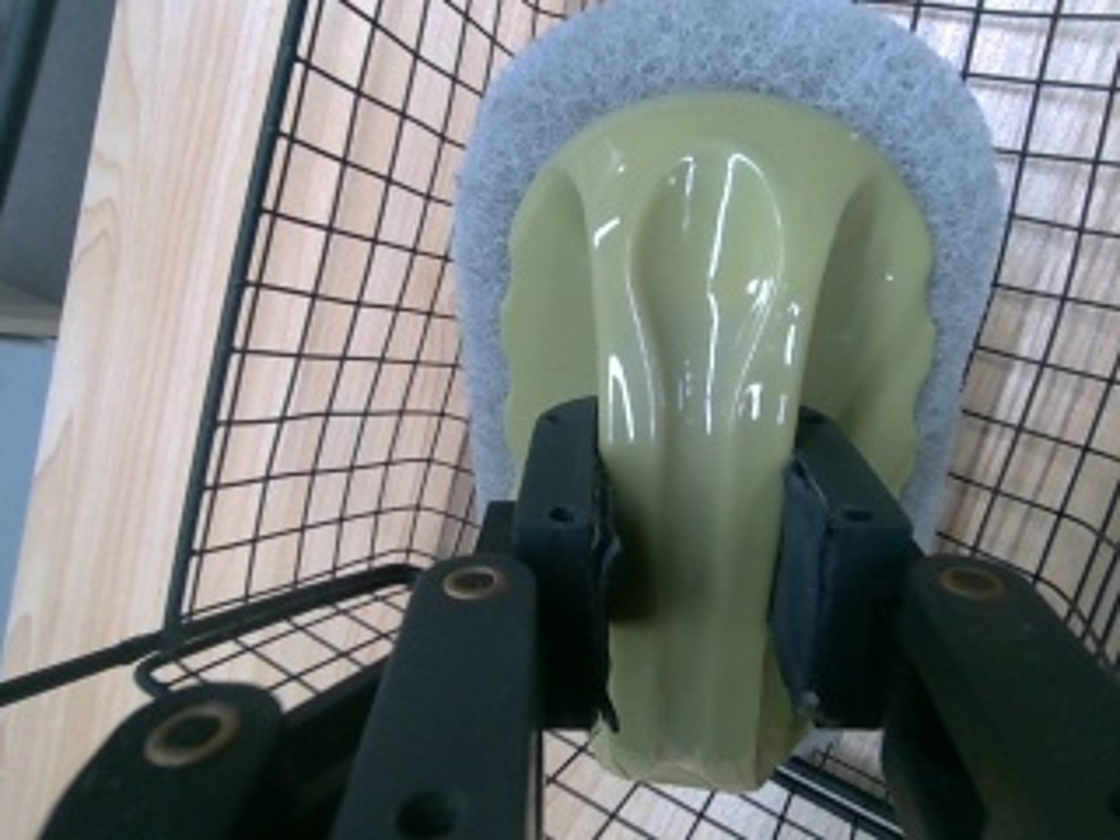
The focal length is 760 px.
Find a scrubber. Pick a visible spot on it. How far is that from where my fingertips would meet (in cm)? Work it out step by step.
Where the fingertips would meet: pixel (667, 470), depth ≈ 11.4 cm
Scrubber: pixel (733, 208), depth ≈ 8.2 cm
Ahead = object depth - fingertip depth = 8.2 - 11.4 = -3.2 cm
Right of the fingertips ≈ 0.4 cm
Down from the fingertips ≈ -3.0 cm
Straight-line distance = sqrt(ahead^2 + right^2 + down^2) = sqrt((-3.2)^2 + 0.4^2 + (-3.0)^2) = 4.4 cm
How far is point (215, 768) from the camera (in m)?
0.054
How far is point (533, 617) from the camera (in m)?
0.067
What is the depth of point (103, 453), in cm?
27.8
